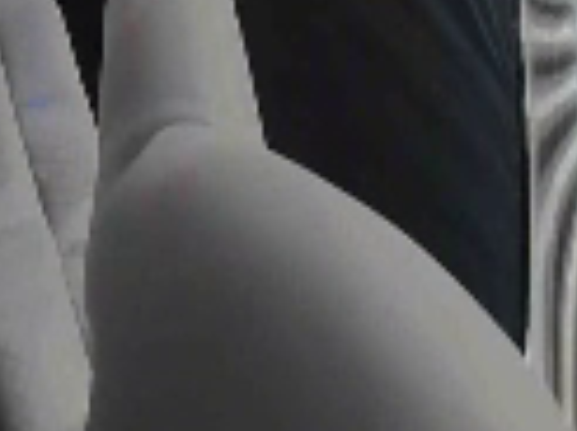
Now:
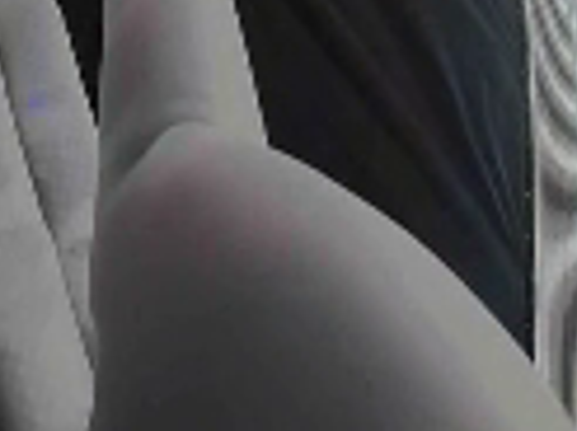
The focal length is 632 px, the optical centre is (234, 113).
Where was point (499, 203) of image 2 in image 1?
[486, 32]
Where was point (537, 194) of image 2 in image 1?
[524, 28]
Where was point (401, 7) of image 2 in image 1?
out of view
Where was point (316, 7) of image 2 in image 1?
out of view
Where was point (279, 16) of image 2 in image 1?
out of view
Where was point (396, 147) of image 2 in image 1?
out of view
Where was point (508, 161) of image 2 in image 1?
out of view
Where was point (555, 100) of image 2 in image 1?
out of view
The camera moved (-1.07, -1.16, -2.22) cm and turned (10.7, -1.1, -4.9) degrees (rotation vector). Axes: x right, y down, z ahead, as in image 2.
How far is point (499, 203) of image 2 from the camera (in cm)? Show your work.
Match in image 1: (486, 32)
Lens distortion: too large to triangulate
Estimated depth ≈ 148.8 cm
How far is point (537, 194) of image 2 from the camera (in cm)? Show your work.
Match in image 1: (524, 28)
Lens distortion: too large to triangulate
Estimated depth ≈ 161.4 cm
